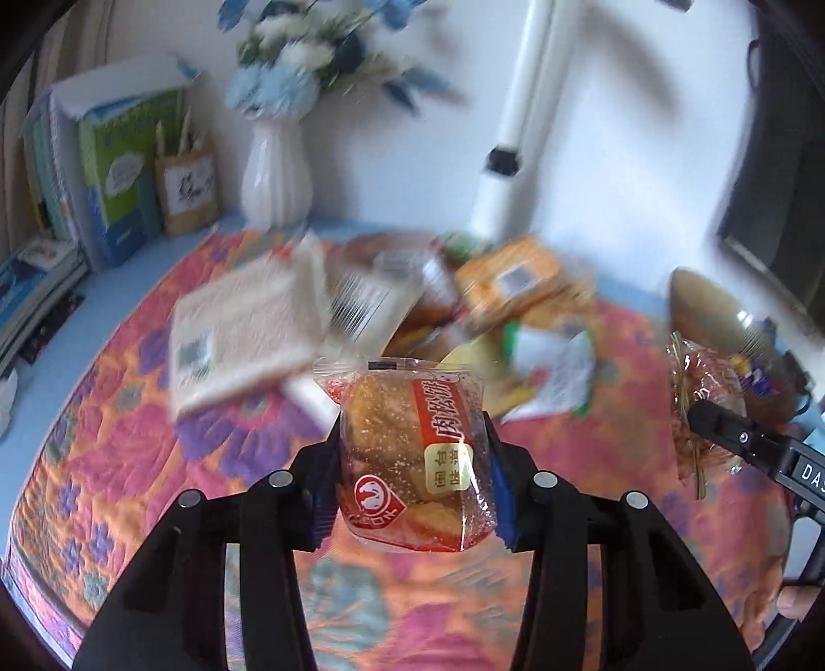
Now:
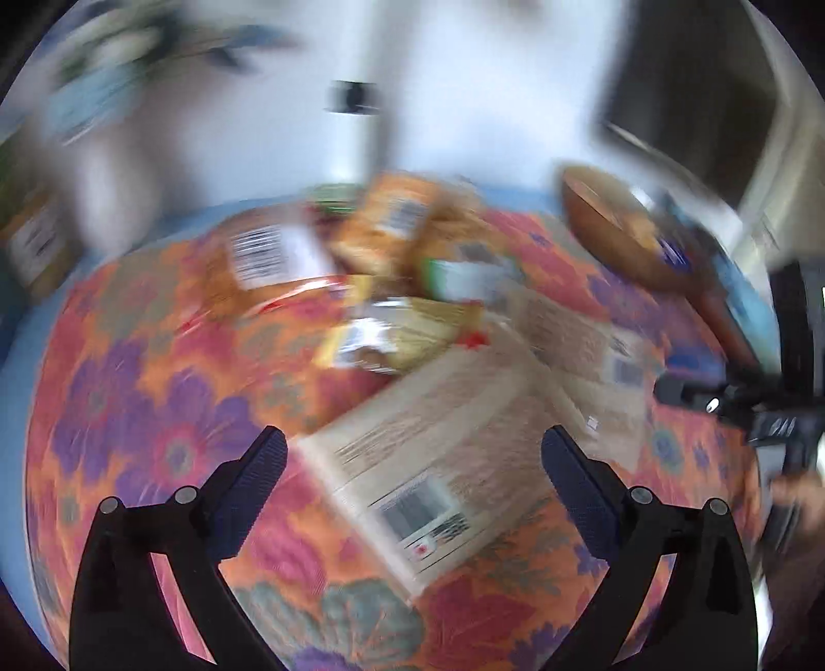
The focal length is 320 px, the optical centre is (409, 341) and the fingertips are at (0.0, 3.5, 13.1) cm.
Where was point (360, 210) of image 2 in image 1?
[483, 261]
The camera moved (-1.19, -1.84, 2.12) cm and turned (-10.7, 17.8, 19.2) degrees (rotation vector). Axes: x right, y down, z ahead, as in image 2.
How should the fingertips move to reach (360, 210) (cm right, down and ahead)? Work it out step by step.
Same point in image 1: (483, 261)
Lens distortion: too large to triangulate
Depth ≈ 23.2 cm
Right of the camera ≈ -3.9 cm
Down from the camera ≈ -10.2 cm
From the fingertips = (right, down, depth) - fingertips = (-3.9, -10.2, 23.2) - (0.0, 3.5, 13.1) = (-3.9, -13.7, 10.1) cm
Would closing now pinch that exact spot? no
